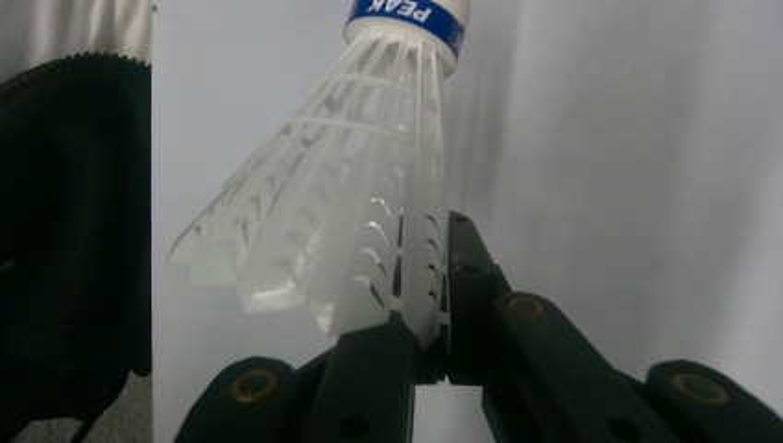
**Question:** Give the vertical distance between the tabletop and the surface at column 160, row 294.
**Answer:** 0.0 centimetres

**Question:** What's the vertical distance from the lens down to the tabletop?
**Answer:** 15.7 centimetres

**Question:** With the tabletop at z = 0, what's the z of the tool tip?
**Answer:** 4.8 centimetres

